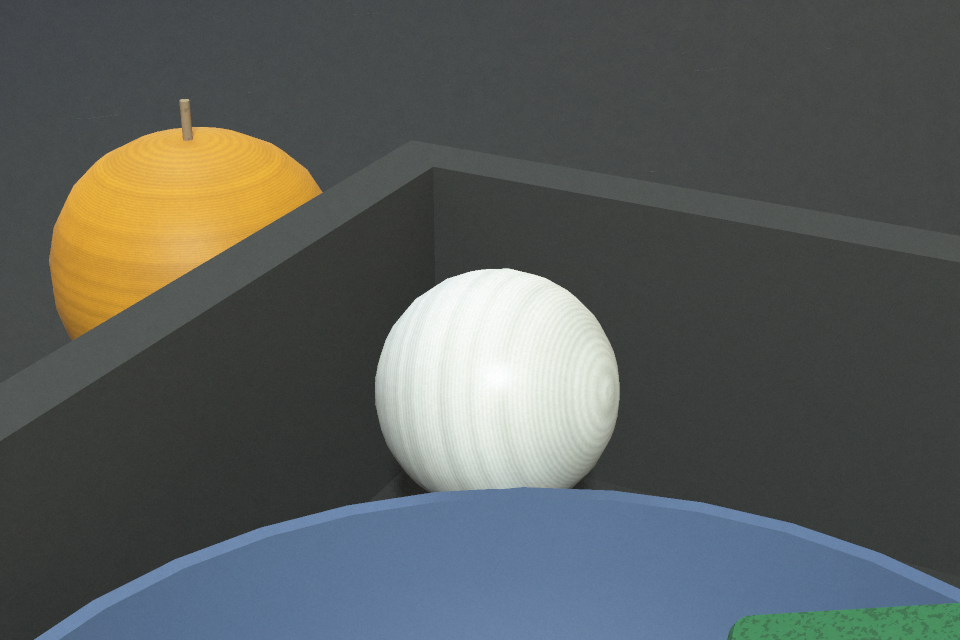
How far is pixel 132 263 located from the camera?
1.185ft

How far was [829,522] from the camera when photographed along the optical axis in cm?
33.7

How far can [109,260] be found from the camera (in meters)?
0.363

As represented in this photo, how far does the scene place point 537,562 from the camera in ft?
0.826

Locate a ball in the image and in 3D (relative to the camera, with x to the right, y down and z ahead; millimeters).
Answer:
(497, 385), at (3, 11, 245)

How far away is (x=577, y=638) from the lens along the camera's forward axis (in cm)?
25.2

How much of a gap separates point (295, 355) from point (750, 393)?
0.100 metres

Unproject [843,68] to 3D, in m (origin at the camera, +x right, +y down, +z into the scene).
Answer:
(0.162, -0.112, 0.675)

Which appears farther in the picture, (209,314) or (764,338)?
(764,338)

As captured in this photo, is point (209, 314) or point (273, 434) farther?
point (273, 434)

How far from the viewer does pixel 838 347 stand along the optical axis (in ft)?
1.045

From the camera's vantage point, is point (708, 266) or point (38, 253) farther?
point (38, 253)

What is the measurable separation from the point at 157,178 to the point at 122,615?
165mm

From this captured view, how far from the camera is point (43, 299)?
461mm

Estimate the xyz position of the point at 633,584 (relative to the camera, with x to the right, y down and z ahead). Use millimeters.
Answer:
(25, 44, 250)

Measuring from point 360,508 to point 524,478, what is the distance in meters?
0.027

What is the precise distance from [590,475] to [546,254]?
56mm

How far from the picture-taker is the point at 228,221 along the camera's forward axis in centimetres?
36.4
